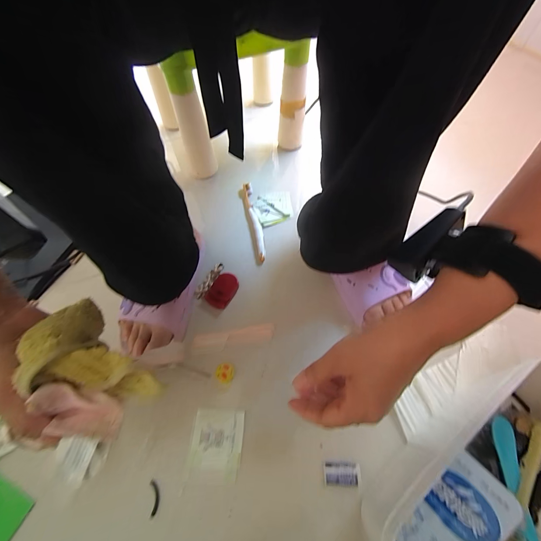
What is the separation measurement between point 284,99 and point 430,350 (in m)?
0.523

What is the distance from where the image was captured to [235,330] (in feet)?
1.244

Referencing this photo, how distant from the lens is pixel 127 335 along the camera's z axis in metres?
0.357

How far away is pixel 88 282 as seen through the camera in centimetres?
45.8

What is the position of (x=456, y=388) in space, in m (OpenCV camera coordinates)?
(0.231, 0.146, 0.330)

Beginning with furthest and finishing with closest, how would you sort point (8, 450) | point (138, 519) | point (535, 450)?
point (8, 450)
point (138, 519)
point (535, 450)

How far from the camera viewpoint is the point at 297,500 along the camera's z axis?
0.283 metres

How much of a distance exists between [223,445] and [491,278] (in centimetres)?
31.1

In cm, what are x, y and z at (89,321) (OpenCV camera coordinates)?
(-15.7, 4.4, 22.5)

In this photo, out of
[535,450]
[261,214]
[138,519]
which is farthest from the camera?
[261,214]

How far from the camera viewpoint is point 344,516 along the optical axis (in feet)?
0.888

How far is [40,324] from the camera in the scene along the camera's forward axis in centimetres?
20.7

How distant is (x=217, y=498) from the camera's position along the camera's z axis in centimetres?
28.1

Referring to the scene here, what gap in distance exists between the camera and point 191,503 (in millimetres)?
281

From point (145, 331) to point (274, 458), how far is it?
0.223 meters

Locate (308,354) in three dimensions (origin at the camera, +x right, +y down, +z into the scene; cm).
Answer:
(5.1, 11.3, 35.8)

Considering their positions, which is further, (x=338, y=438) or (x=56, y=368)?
(x=338, y=438)

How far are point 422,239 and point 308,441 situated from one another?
10.16 inches

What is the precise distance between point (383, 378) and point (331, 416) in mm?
56

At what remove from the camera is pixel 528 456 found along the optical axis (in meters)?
0.234

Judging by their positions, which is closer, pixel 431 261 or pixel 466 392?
pixel 431 261

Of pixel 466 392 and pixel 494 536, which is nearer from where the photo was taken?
pixel 494 536

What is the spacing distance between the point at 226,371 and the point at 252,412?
59 millimetres
